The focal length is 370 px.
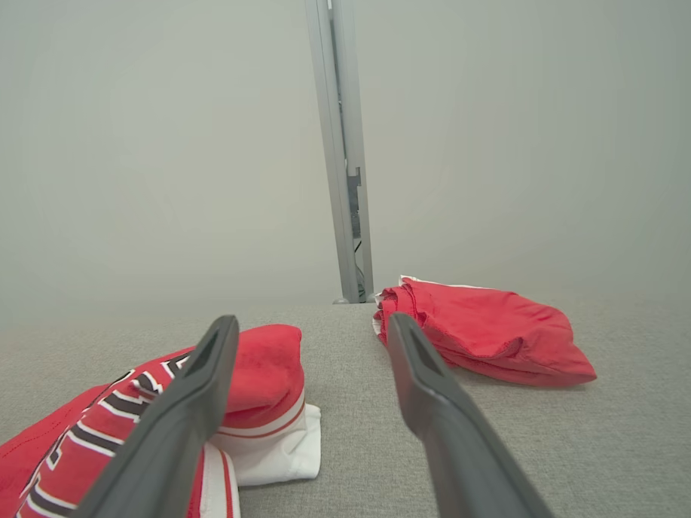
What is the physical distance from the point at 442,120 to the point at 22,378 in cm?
71.0

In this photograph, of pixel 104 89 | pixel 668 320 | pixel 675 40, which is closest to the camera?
pixel 668 320

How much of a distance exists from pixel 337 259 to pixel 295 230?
4.10 inches

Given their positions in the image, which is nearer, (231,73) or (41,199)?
(231,73)

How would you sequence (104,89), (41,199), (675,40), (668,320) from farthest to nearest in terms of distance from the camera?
(41,199) → (104,89) → (675,40) → (668,320)

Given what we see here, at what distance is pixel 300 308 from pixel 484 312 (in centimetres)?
22.4

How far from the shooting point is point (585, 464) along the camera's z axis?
23.4cm

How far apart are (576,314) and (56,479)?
0.46 metres

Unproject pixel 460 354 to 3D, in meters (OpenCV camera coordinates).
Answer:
(0.089, 0.075, 0.301)

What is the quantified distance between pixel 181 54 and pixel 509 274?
741 millimetres

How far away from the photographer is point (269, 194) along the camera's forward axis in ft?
2.37

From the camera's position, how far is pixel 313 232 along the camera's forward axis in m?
0.75

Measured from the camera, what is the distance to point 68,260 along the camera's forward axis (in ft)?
2.60

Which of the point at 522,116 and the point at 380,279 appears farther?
the point at 380,279

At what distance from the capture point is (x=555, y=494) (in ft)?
0.71

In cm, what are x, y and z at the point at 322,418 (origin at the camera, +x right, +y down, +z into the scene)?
(-1.8, 12.2, 28.1)

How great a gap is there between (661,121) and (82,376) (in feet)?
2.95

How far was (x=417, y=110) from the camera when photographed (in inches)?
26.04

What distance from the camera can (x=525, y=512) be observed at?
0.183 ft

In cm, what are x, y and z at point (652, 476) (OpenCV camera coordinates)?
(17.8, 12.6, 22.4)

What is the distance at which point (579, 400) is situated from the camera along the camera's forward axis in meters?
0.29

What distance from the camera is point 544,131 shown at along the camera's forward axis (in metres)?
0.66

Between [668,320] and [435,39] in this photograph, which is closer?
[668,320]
